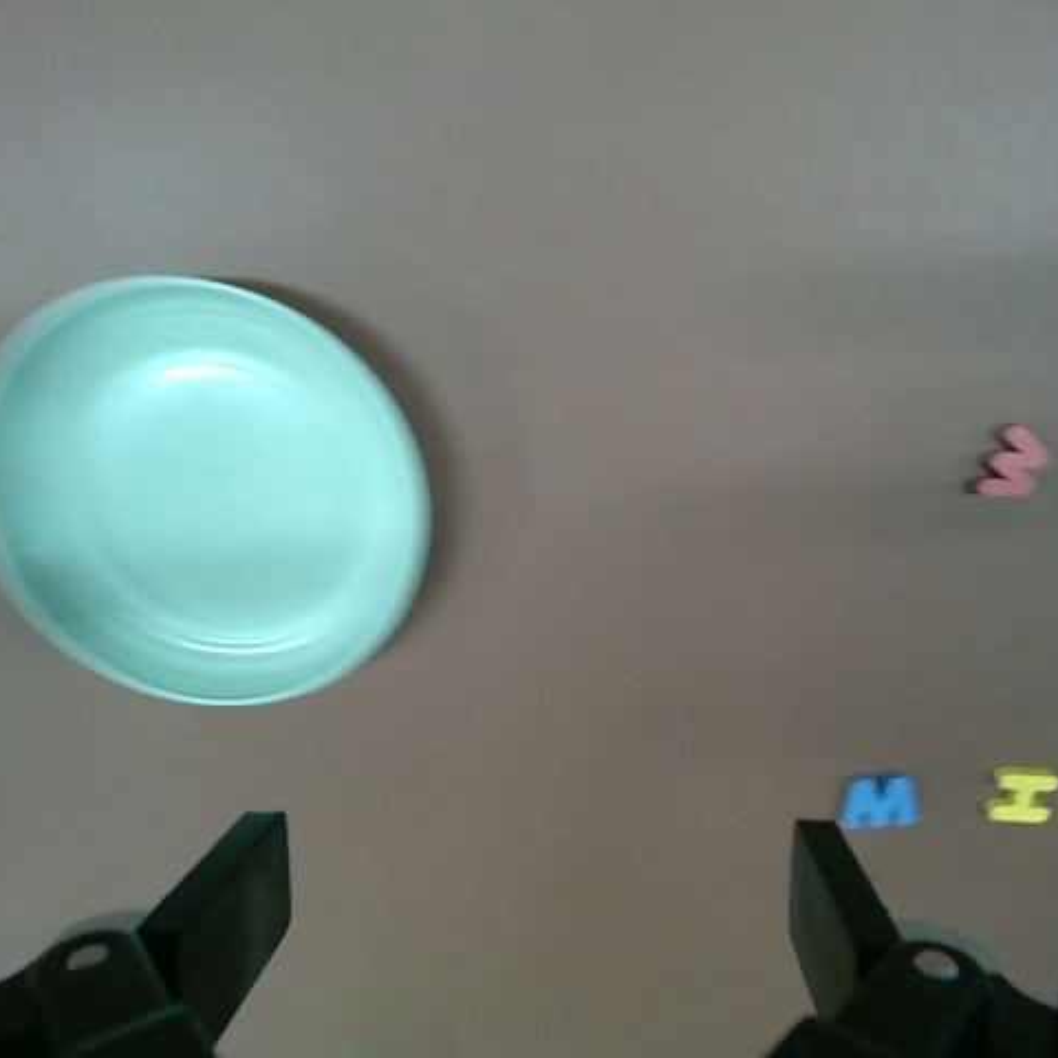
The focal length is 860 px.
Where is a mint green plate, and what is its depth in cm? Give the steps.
Pixel: (195, 479)
Edges: (196, 281), (196, 702)
Apparent size = 702 - 281 = 421 px
Actual size ~ 19.6 cm
Distance from the camera = focal length * actual size / apparent size = 860 * 19.6 / 421 = 40.0 cm
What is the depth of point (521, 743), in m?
0.452
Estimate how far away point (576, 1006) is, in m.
0.511
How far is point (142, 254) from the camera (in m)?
0.369
